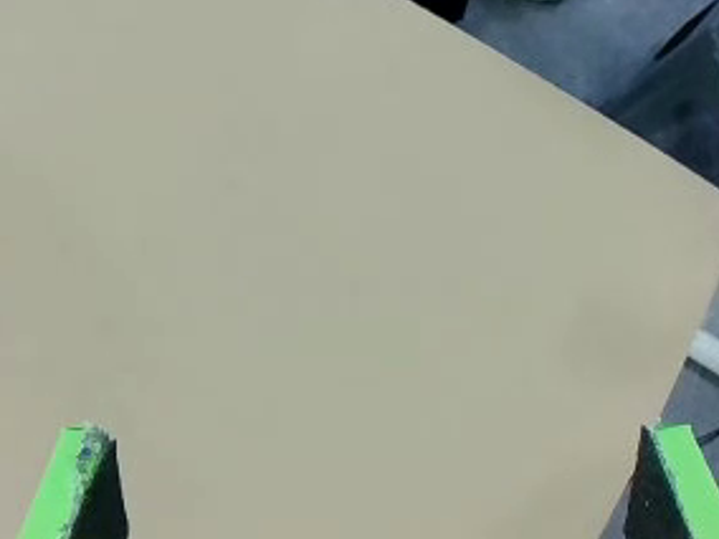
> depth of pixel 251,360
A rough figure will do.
About 67 centimetres
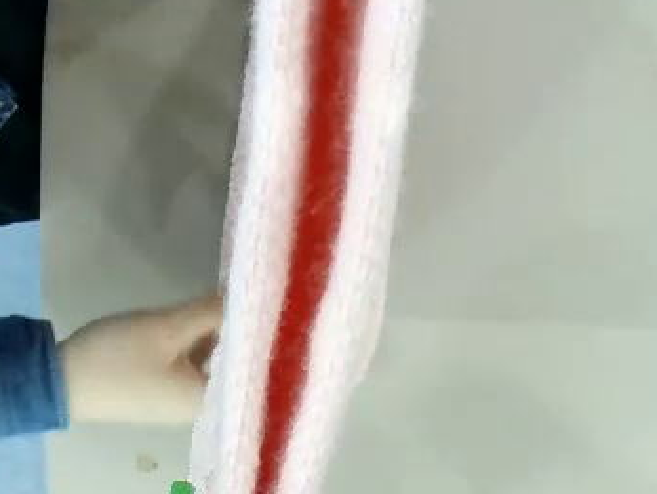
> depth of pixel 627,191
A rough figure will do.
About 46 centimetres
